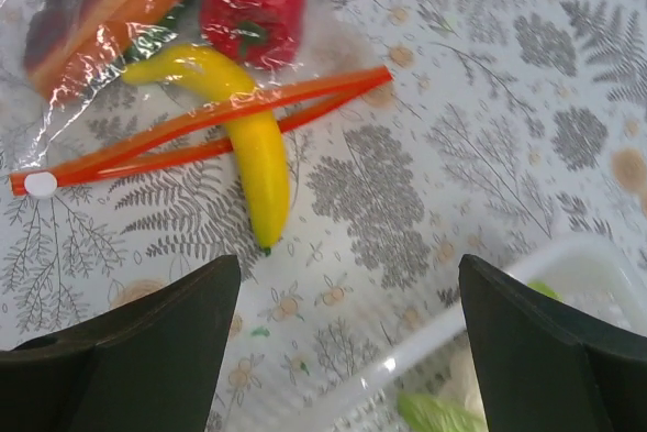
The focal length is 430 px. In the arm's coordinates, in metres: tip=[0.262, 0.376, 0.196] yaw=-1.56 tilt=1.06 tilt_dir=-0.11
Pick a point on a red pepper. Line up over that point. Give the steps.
Red pepper: at (255, 1)
Spot straight below the gripper: (299, 275)
Gap right in the image ≈ -0.039 m
Gap up in the image ≈ 0.171 m
Image right, in the arm's axes = (cos(yaw), sin(yaw)) = (cos(-1.56), sin(-1.56)) = (0.011, -1.000)
Image up, in the arm's axes = (-sin(yaw), cos(yaw)) = (1.000, 0.011)
Move = gap right · image right + gap up · image up = -0.039 · (0.011, -1.000) + 0.171 · (1.000, 0.011) = (0.171, 0.041) m
Goal = tip + move = (0.262, 0.376) + (0.171, 0.041) = (0.433, 0.417) m
Length of the move = √(0.171² + 0.041²) = 0.176 m
Lined up already (within 0.02 m)? 0.176 ≥ 0.02, so no
